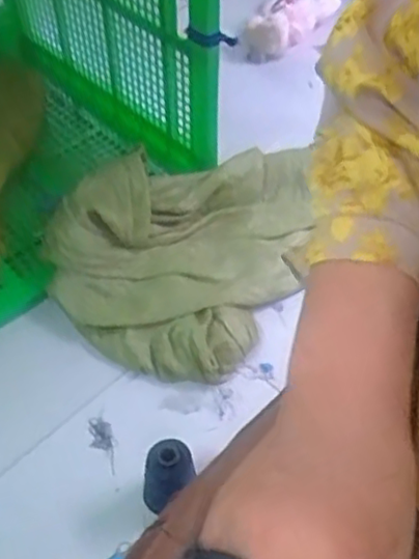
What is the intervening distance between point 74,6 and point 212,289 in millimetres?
582

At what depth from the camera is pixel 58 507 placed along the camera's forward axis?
0.859 meters

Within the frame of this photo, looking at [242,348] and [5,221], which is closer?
[242,348]

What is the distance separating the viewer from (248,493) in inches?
10.37

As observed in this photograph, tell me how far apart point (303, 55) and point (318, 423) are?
126.7 cm

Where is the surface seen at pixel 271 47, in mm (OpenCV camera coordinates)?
(125, -469, 1411)

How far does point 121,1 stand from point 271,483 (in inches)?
38.79

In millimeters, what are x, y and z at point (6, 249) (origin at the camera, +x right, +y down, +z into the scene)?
(-314, -46, 1083)

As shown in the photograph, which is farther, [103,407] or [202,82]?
[202,82]

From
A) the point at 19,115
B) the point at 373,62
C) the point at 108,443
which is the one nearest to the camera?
the point at 373,62

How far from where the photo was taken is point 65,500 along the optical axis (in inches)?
34.01

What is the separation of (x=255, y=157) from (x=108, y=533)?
638mm

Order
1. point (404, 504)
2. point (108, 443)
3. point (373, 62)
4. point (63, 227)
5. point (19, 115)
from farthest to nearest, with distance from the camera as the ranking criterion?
point (19, 115) → point (63, 227) → point (108, 443) → point (373, 62) → point (404, 504)

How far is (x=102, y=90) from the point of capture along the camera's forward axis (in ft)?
4.260

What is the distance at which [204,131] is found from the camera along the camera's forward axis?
43.73 inches

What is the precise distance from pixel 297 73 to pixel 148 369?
0.734m

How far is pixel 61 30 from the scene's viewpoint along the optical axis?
1.295 metres

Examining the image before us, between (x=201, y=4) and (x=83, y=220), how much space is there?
34.4cm

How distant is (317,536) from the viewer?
23.8cm

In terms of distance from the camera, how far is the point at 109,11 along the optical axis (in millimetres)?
1133

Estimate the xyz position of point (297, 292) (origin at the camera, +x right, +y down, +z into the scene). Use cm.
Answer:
(13.5, 2.1, 106.9)

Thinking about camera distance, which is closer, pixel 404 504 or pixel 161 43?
pixel 404 504

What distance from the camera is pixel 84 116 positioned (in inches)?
51.34
